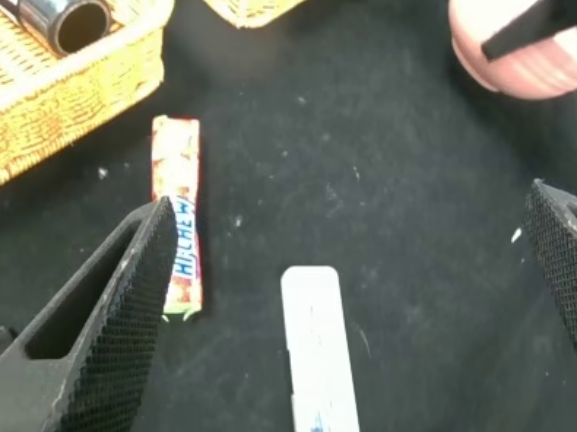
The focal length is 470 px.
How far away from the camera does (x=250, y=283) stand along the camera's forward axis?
298mm

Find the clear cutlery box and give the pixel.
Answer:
(322, 371)

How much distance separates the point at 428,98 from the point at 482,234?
132 mm

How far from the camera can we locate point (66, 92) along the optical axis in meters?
0.271

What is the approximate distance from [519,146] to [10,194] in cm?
40.1

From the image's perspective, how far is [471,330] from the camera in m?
0.326

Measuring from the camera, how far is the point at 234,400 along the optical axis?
10.45 inches

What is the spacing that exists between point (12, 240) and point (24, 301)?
0.121ft

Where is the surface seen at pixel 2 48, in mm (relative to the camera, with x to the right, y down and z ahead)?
(-183, -107, 311)

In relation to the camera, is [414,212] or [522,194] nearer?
[414,212]

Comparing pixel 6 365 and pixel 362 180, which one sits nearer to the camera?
pixel 6 365

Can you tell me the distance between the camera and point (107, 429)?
0.264 feet

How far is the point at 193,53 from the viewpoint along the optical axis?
362 mm

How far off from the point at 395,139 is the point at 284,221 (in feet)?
0.415

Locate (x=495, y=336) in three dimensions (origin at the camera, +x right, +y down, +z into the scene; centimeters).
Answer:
(14.9, 8.6, 32.9)

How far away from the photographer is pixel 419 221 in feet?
1.163

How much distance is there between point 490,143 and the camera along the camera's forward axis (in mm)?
412

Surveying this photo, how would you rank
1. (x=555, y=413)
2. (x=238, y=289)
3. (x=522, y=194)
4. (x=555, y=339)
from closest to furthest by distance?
(x=238, y=289)
(x=555, y=413)
(x=555, y=339)
(x=522, y=194)
